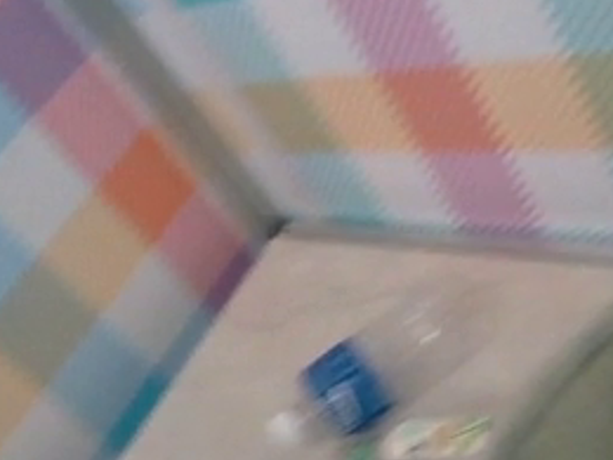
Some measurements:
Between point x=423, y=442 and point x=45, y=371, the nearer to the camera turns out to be point x=423, y=442.
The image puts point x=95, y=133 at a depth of 88.9 cm.
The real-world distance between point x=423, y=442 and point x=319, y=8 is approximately 34.1 cm.
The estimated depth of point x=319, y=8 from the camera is 72.6 cm.
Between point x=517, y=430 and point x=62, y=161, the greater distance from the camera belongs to point x=62, y=161.
